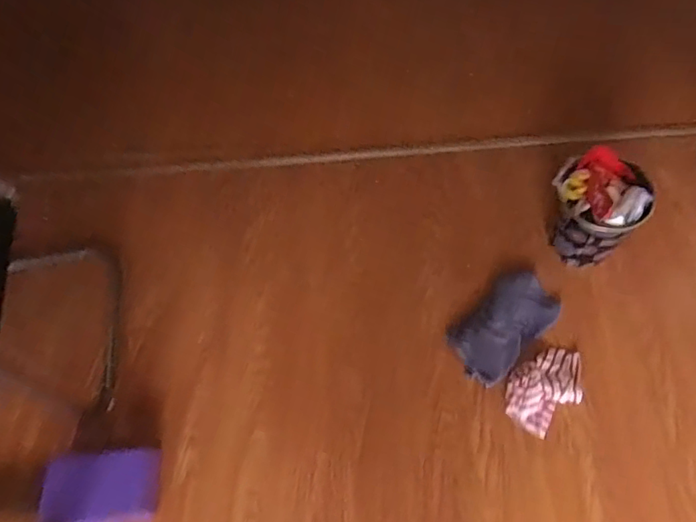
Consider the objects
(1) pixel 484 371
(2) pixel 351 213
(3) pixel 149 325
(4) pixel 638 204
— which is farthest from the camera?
(2) pixel 351 213

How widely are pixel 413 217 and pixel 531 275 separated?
37.5cm

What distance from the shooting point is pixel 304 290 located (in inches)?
56.00

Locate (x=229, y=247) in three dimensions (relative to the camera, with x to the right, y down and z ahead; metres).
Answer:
(-0.317, -0.035, 1.452)

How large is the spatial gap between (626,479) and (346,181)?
101.4cm

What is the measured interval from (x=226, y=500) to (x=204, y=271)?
572 millimetres

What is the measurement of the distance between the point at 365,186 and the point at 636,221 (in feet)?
2.349

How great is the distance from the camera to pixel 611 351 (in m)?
1.308

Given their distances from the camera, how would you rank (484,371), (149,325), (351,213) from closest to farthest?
(484,371) < (149,325) < (351,213)

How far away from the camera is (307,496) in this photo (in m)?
1.159

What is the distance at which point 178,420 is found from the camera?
1.257 m

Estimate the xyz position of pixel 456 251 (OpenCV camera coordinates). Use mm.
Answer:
(309, -26, 1491)

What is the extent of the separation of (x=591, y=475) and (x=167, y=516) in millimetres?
908

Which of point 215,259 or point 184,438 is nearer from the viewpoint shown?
point 184,438

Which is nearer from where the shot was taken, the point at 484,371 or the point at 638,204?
the point at 638,204

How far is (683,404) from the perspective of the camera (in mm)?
1156

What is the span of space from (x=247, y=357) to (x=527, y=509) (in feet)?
2.372

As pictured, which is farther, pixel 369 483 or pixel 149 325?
pixel 149 325

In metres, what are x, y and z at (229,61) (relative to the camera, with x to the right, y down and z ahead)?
(-0.391, -0.666, 1.791)

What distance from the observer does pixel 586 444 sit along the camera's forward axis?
1.135 m

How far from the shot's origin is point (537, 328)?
49.57 inches

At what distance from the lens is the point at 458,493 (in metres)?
1.139

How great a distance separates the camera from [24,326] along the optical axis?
53.88 inches
